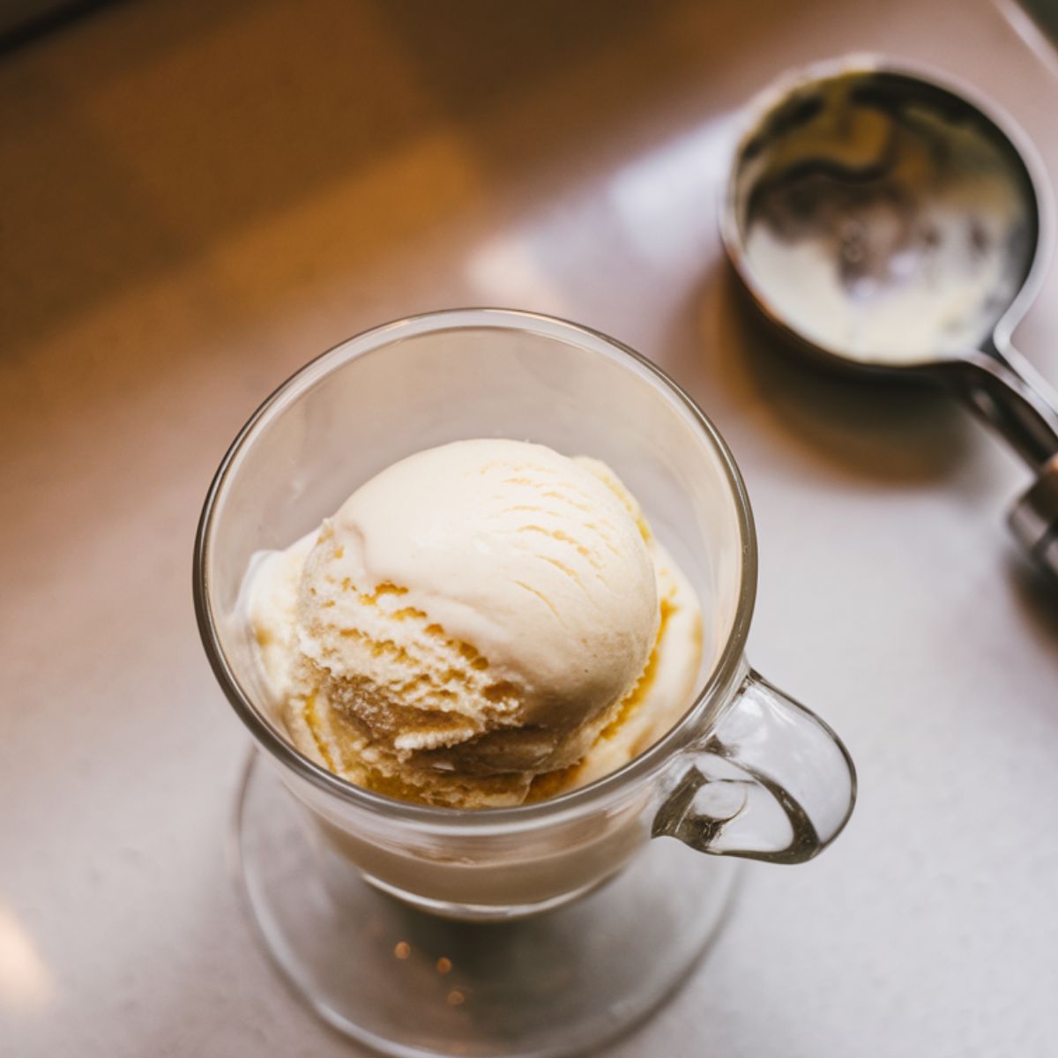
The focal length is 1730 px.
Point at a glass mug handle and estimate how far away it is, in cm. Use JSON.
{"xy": [761, 782], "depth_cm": 25.3}
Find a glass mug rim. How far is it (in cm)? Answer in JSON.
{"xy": [518, 811], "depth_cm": 23.2}
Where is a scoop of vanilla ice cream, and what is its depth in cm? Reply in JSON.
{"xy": [472, 624], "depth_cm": 24.9}
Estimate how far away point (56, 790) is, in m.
0.305
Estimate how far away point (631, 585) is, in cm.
25.8
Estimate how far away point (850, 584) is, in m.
0.329
